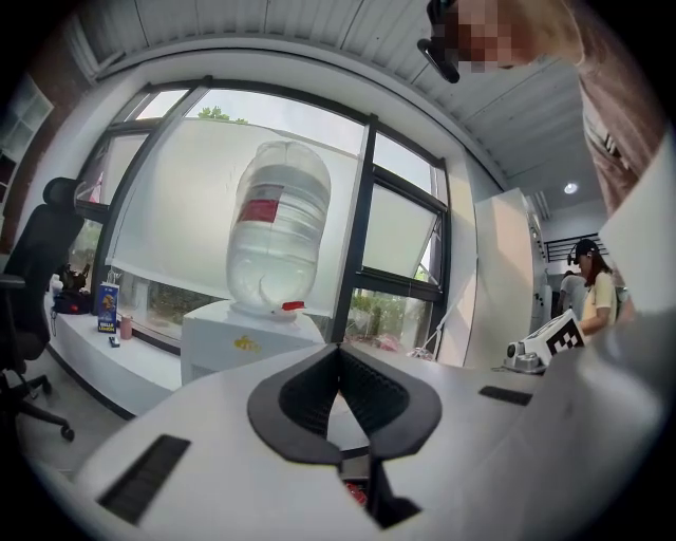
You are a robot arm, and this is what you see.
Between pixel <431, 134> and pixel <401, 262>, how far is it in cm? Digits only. 135.2
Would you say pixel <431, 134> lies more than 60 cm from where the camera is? Yes.
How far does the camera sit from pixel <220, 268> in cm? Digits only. 78.9
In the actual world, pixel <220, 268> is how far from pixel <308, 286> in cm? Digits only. 69.5
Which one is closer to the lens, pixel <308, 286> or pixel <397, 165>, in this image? pixel <308, 286>
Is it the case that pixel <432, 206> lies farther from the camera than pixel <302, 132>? Yes.
